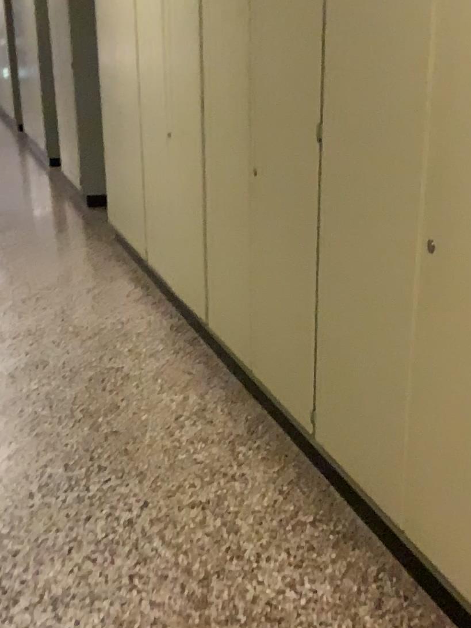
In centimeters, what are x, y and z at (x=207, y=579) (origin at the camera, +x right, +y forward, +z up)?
(-8, 253, -74)

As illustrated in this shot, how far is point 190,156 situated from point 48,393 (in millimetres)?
1218

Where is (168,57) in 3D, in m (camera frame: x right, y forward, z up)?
(-0.31, 4.29, 1.19)

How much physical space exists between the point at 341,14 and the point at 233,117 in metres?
1.06

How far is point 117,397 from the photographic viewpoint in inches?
148

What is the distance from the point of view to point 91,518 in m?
2.85

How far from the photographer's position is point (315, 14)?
2698mm

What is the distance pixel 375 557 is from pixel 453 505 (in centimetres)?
51

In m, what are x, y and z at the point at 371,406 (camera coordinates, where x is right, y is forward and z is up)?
(0.38, 2.57, -0.26)

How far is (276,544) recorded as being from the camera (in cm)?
269

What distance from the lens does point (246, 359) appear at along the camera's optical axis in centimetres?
366

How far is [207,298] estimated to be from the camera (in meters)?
4.04

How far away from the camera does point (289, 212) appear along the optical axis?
300 centimetres

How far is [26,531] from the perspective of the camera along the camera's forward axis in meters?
2.78

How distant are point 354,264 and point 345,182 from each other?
231 millimetres

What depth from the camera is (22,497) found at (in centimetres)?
298
